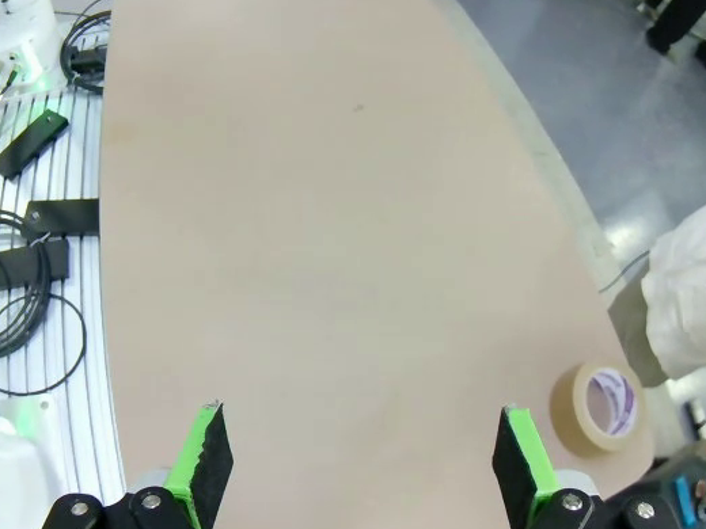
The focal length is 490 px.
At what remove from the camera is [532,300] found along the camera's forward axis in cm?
58.0

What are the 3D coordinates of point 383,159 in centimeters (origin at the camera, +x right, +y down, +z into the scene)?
(4.1, -13.9, 63.9)

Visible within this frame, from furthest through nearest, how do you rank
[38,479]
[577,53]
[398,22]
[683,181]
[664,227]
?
[577,53] > [683,181] > [664,227] > [398,22] > [38,479]

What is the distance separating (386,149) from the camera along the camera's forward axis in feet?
2.127

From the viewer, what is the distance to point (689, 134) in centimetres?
260.9

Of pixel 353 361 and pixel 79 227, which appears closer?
pixel 353 361

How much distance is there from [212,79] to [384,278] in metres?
0.383

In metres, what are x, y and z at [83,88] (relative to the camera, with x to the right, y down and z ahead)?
(-0.500, -0.333, 0.783)

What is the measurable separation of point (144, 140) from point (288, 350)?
33.5 centimetres

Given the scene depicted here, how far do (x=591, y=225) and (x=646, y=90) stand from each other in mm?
1584

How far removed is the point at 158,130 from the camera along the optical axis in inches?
23.40

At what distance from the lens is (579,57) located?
267.1cm

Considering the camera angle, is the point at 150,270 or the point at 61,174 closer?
the point at 150,270

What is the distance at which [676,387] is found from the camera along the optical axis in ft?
5.455

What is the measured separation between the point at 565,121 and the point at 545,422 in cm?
215.4

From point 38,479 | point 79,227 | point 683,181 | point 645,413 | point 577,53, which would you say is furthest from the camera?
point 577,53

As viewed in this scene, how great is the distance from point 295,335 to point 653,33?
427.4 centimetres

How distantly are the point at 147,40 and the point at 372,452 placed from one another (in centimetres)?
68.0

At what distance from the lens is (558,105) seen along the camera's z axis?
2322 millimetres

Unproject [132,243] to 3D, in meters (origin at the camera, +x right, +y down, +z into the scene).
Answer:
(-0.247, -0.025, 0.513)

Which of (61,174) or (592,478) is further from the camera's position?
(61,174)

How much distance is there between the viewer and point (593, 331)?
1.892ft

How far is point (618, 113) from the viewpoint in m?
2.460
